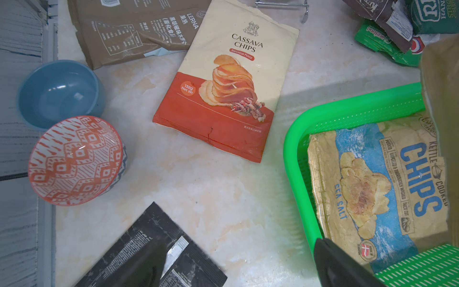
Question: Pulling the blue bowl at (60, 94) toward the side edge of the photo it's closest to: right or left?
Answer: left

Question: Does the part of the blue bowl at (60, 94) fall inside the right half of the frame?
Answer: no

